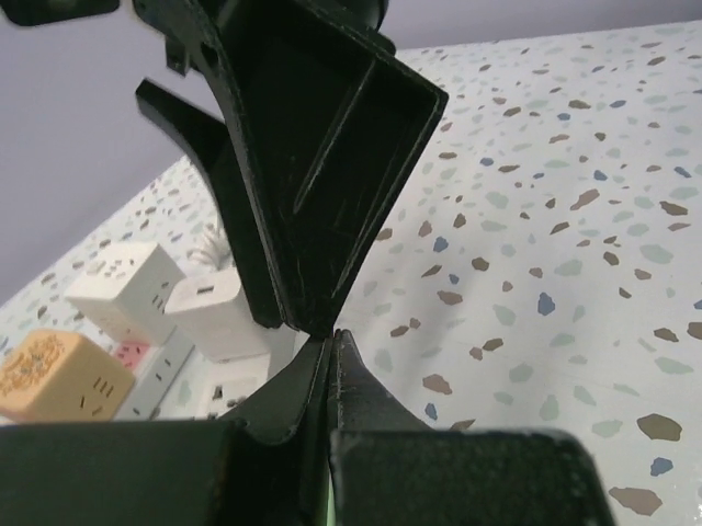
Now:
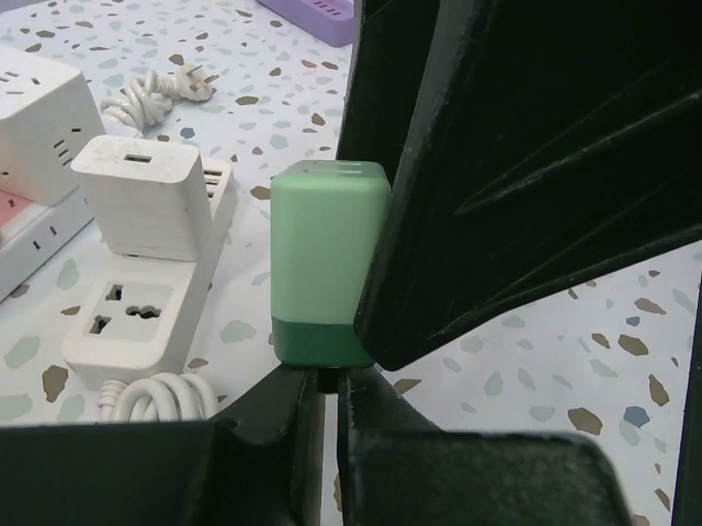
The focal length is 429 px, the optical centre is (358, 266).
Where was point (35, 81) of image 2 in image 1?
[132, 261]
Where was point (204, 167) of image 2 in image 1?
hidden
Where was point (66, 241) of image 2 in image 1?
[179, 367]
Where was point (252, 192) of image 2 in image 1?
hidden
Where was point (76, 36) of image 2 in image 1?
[169, 203]
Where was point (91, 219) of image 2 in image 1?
[193, 345]
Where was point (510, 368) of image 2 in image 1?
[567, 388]
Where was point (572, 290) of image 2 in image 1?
[624, 290]
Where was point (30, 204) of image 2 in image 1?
[148, 348]
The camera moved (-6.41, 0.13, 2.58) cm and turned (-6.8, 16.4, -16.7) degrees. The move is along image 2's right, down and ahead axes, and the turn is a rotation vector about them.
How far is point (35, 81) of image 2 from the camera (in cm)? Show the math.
Same point in image 1: (132, 261)
Lens distortion: small
With the camera's turn undone = (132, 261) rotated by (6.8, -16.4, 16.7) degrees = (-41, 100)
Disparity in x = -41 − 35 = -76 px
Pixels from centre = -41 − 358 = -399 px
Depth = (focal length × move right − pixels from centre × move ahead) / disparity = (429 × (-6.41) − (-399) × 2.58) / (-76) = (-2749.89 − (-1029.42)) / (-76) = -1720.47 / (-76) = 22.6 cm
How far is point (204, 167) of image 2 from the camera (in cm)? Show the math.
Same point in image 1: hidden, so can't triangulate
Estimated depth ≈ 28.9 cm
